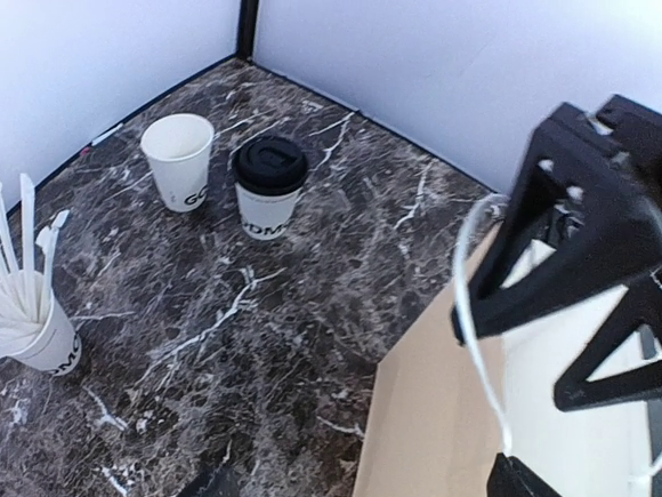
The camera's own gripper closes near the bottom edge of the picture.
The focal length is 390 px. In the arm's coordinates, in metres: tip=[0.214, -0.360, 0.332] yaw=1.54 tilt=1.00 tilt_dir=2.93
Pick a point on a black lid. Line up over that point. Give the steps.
Black lid: pixel (269, 165)
Spot straight below the gripper: (282, 491)
Error right in the picture ~ -0.048 m
Error up in the picture ~ 0.318 m
Picture right, in the arm's axes = (cos(yaw), sin(yaw)) = (cos(1.54), sin(1.54)) = (0.031, 1.000)
Picture up, in the arm's axes = (-sin(yaw), cos(yaw)) = (-1.000, 0.031)
Move = error right * picture right + error up * picture up = -0.048 * (0.031, 1.000) + 0.318 * (-1.000, 0.031) = (-0.319, -0.038) m
Goal = tip + move = (0.214, -0.360) + (-0.319, -0.038) = (-0.105, -0.398) m
Distance to move = sqrt((-0.319)**2 + (-0.038)**2) = 0.321 m
Lined up before moving (within 0.02 m)? 0.321 >= 0.02, so no
